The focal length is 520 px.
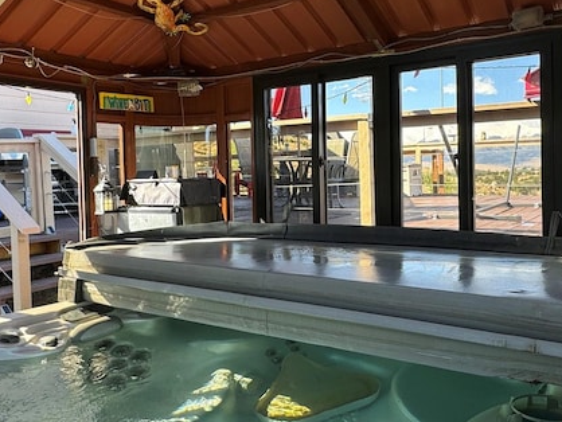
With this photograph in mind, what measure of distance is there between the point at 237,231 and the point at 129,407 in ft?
5.58

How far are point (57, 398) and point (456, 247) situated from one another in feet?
7.70

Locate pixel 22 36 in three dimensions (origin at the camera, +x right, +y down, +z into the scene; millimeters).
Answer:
(-2314, -1561, 4587)

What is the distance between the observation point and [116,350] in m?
3.09

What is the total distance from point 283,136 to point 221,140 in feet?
2.84

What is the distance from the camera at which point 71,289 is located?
3.42 meters

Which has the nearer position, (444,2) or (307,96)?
(444,2)

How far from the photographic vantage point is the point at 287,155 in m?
5.64

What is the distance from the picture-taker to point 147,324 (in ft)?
10.9

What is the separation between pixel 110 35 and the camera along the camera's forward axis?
16.7 ft

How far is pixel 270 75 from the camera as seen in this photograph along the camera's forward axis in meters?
5.50

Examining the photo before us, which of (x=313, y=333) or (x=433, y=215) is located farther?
(x=433, y=215)

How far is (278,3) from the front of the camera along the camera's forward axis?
14.3ft

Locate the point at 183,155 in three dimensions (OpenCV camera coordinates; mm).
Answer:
(-1243, -719, 6582)

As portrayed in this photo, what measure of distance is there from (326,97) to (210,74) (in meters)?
1.51

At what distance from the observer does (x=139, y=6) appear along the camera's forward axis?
4.60 m

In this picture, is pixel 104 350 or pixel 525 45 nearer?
pixel 104 350

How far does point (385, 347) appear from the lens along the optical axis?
6.79ft

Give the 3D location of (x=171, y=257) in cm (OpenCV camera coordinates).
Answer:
(-63, 26, 301)

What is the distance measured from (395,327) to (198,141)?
488cm

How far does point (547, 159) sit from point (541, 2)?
3.90ft

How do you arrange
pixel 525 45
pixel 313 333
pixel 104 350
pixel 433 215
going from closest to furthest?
pixel 313 333
pixel 104 350
pixel 525 45
pixel 433 215

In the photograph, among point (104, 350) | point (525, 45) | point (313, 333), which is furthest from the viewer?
point (525, 45)
